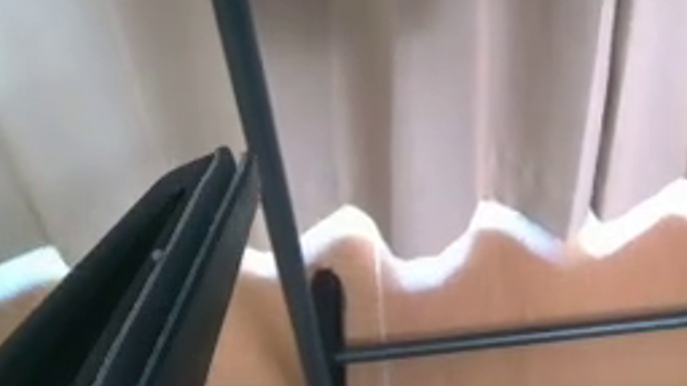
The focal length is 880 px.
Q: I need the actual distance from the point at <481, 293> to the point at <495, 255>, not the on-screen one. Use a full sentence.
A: The Euclidean distance from the point at <481, 293> to the point at <495, 255> measures 5.9 centimetres.
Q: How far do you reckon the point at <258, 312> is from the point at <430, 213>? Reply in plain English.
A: Straight-line distance, the point at <258, 312> to the point at <430, 213>: 25.0 centimetres.
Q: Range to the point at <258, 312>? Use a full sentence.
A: The depth of the point at <258, 312> is 110.2 centimetres.
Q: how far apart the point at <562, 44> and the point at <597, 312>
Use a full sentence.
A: The point at <597, 312> lies at a distance from the point at <562, 44> of about 34.8 centimetres.
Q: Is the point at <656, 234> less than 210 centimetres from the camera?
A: yes
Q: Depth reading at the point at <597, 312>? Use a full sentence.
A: Looking through the camera, the point at <597, 312> is about 102.2 centimetres away.
